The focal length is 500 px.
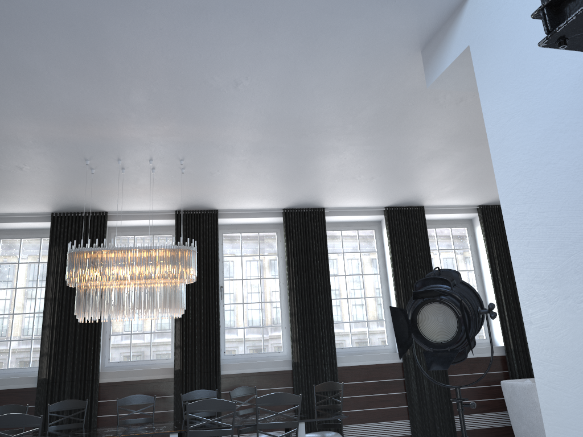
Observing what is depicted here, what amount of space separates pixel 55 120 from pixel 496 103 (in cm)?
354

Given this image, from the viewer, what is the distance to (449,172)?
6.26 meters

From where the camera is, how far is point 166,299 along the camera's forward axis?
491cm

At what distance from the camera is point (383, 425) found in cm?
668

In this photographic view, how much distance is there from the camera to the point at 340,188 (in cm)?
661

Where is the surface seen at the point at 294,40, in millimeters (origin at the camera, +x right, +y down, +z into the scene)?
(22, -1090, 3474)

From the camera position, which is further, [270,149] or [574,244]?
[270,149]

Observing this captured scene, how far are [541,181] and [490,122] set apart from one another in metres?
0.54

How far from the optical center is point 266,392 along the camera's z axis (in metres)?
6.60

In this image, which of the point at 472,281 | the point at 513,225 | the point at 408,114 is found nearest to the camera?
the point at 513,225

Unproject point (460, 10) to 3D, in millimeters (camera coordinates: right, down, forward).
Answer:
(1079, -1197, 3215)

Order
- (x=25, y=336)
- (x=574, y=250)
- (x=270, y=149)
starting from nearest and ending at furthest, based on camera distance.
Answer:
(x=574, y=250) → (x=270, y=149) → (x=25, y=336)

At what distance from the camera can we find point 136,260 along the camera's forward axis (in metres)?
4.92

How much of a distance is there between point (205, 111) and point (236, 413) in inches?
131

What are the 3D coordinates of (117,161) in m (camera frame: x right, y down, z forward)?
(-1.83, -0.39, 5.30)

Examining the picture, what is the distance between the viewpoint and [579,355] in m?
2.26

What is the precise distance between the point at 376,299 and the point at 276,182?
2.62 m

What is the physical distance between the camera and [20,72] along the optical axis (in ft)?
11.9

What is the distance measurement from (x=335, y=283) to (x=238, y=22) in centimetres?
503

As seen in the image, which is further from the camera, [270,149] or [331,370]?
[331,370]

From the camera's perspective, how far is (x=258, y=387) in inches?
260

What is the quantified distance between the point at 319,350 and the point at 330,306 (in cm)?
61
